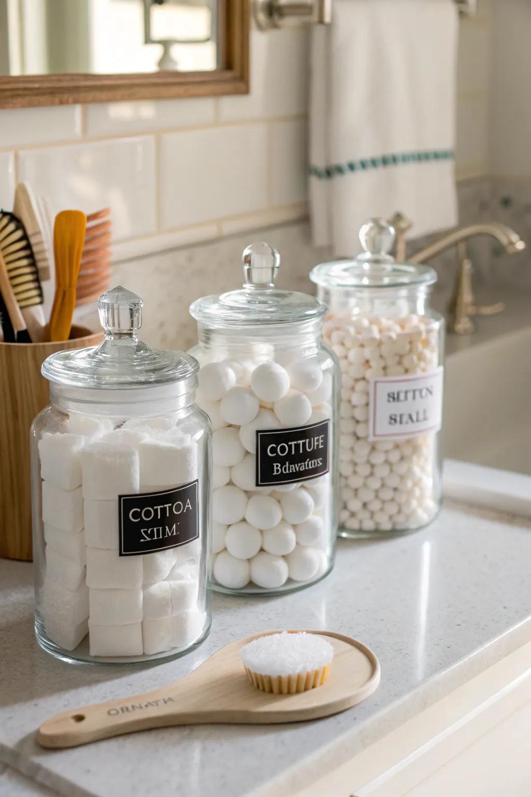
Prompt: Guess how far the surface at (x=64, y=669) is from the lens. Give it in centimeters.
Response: 92.4 cm

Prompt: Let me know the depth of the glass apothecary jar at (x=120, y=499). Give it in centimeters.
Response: 89.7 cm

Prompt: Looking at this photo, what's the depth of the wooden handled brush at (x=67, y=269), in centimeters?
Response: 105.0 cm

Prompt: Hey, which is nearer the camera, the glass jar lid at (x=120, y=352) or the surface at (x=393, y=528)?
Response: the glass jar lid at (x=120, y=352)

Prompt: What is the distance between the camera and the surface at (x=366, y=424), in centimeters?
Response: 109.3 cm

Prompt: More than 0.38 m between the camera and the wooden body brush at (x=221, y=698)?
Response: yes

